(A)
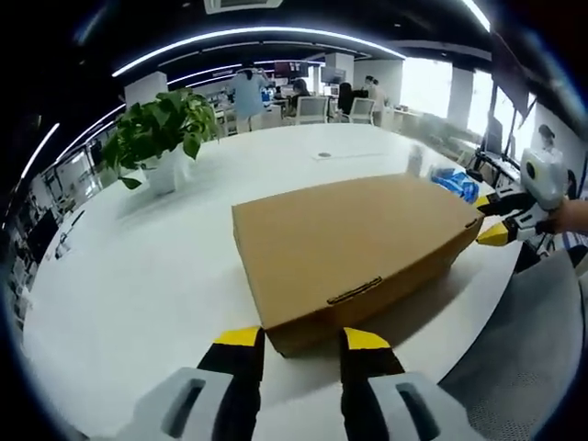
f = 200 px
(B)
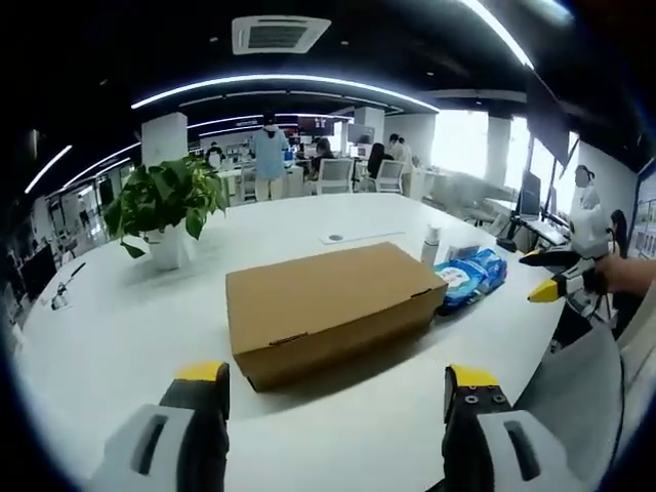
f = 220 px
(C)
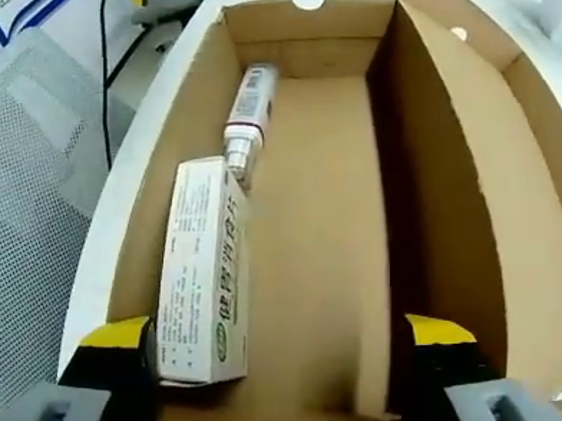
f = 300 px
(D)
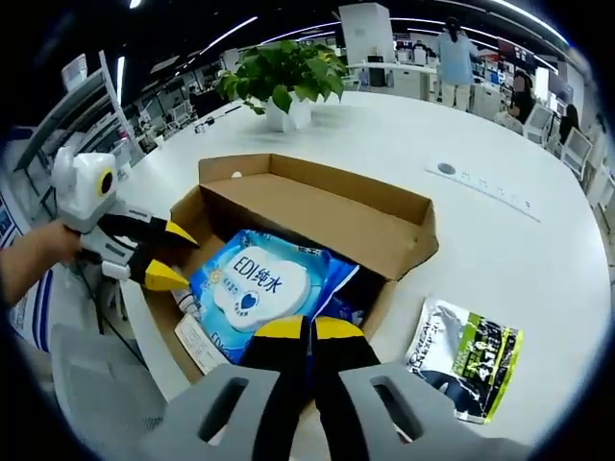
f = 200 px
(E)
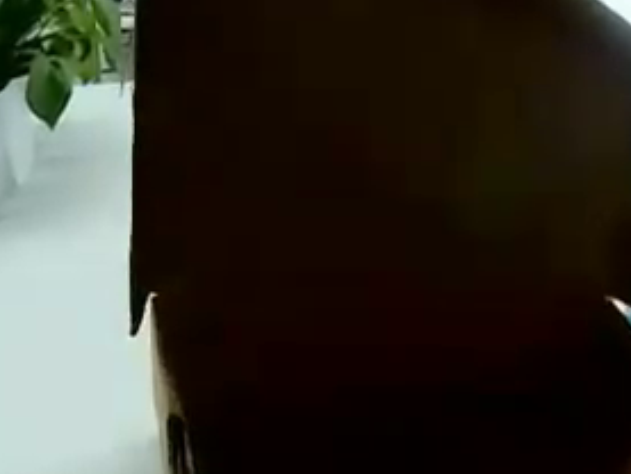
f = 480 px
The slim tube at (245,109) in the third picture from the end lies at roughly 22.7 cm from the camera.
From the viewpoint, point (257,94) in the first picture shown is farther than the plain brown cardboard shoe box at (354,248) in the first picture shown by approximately 181.7 cm.
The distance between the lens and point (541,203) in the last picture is 23.9 cm.
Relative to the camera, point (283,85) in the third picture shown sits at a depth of 27.5 cm.
